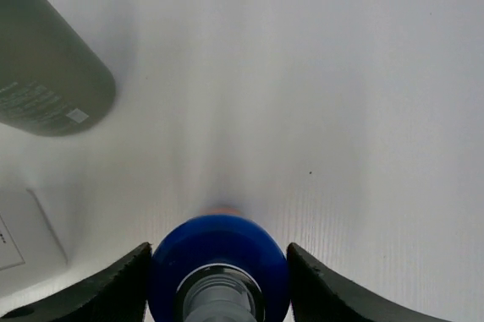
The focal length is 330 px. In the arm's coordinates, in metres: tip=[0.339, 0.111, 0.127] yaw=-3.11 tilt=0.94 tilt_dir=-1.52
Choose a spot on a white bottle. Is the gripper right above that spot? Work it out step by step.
White bottle: pixel (9, 251)
Going straight down, the gripper lands at: (218, 248)
Gap right in the image ≈ -0.131 m
Gap up in the image ≈ -0.006 m
Image right, in the arm's axes = (cos(yaw), sin(yaw)) = (cos(-3.11), sin(-3.11)) = (-1.000, -0.032)
Image up, in the arm's axes = (-sin(yaw), cos(yaw)) = (0.032, -1.000)
Move = gap right × image right + gap up × image up = -0.131 × (-1.000, -0.032) + (-0.006) × (0.032, -1.000) = (0.131, 0.010) m
Target = tip + move = (0.339, 0.111) + (0.131, 0.010) = (0.470, 0.121) m
Distance to move = √(0.131² + 0.010²) = 0.131 m
Lined up (within 0.02 m)? 0.131 ≥ 0.02, so no
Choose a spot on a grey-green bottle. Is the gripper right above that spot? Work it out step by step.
Grey-green bottle: pixel (28, 74)
Going straight down, the gripper lands at: (218, 248)
Gap right in the image ≈ -0.099 m
Gap up in the image ≈ 0.088 m
Image right, in the arm's axes = (cos(yaw), sin(yaw)) = (cos(-3.11), sin(-3.11)) = (-1.000, -0.032)
Image up, in the arm's axes = (-sin(yaw), cos(yaw)) = (0.032, -1.000)
Move = gap right × image right + gap up × image up = -0.099 × (-1.000, -0.032) + 0.088 × (0.032, -1.000) = (0.102, -0.085) m
Target = tip + move = (0.339, 0.111) + (0.102, -0.085) = (0.441, 0.026) m
Distance to move = √(0.102² + (-0.085)²) = 0.133 m
Lined up (within 0.02 m)? 0.133 ≥ 0.02, so no
